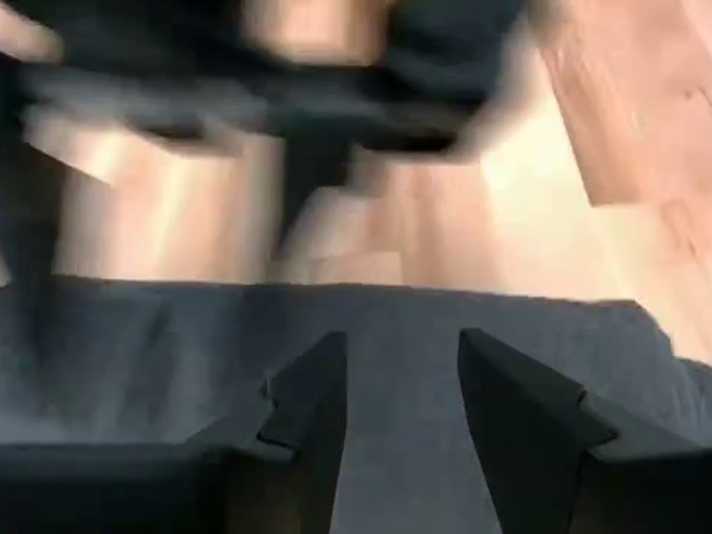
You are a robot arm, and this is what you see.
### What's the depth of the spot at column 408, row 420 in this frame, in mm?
It's about 185 mm away.

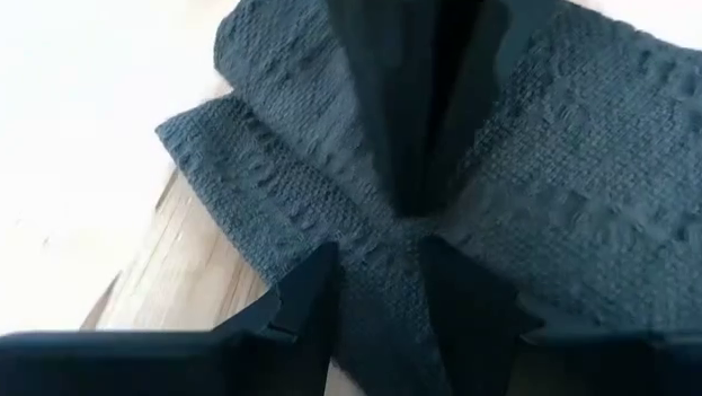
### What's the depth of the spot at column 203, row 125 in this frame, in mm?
It's about 115 mm away.

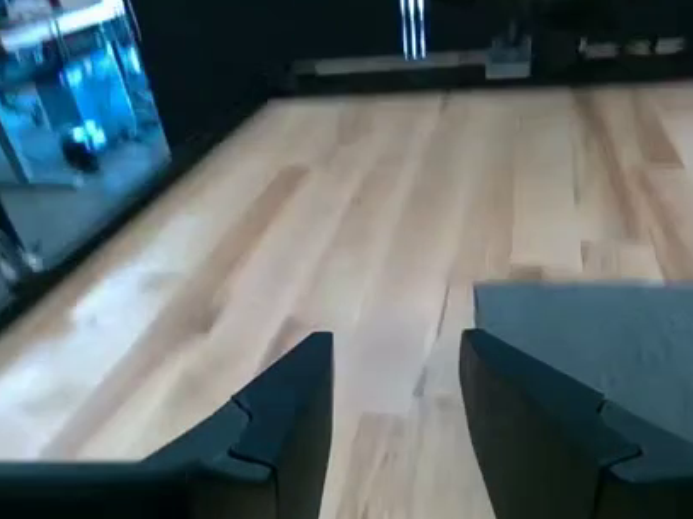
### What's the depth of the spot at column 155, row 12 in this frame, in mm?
It's about 1576 mm away.

